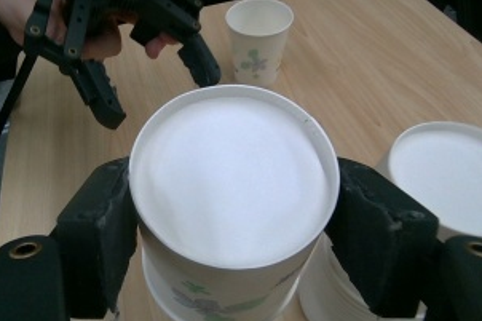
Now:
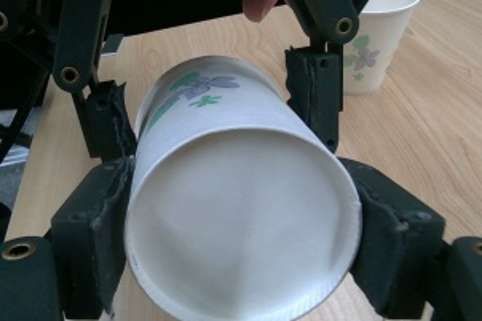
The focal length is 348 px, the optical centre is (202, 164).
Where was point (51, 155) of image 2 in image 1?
[26, 142]
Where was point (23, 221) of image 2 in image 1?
[11, 193]
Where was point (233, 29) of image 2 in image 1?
hidden
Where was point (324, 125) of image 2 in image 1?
moved
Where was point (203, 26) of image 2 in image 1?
hidden
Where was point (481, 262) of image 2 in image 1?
on the gripper
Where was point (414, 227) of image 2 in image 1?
on the gripper
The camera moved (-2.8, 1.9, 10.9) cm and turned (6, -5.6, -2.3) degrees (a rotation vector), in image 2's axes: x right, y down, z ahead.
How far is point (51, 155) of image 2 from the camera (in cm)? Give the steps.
Match in image 1: (26, 142)
Lens distortion: small
With the camera's turn undone = (26, 142) rotated by (-6, 5.6, 2.3) degrees = (67, 173)
Disparity in y = 173 - 155 = 18 px
Pixels from centre = 173 - 164 = 9 px
Depth = (focal length * move down - pixels from centre * move ahead) / disparity = (348 * 1.9 - 9 * 10.9) / 18 = (661.2 - 98.1) / 18 = 563.1 / 18 = 31.3 cm
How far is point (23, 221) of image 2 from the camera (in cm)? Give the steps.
Match in image 1: (11, 193)
Lens distortion: small
With the camera's turn undone = (11, 193) rotated by (-6, 5.6, 2.3) degrees = (49, 221)
Disparity in x = 49 - 23 = 26 px
Pixels from centre = 49 - 202 = -153 px
Depth = (focal length * move right - pixels from centre * move ahead) / disparity = (348 * (-2.8) - (-153) * 10.9) / 26 = (-974.4 - (-1667.7)) / 26 = 693.3 / 26 = 26.7 cm
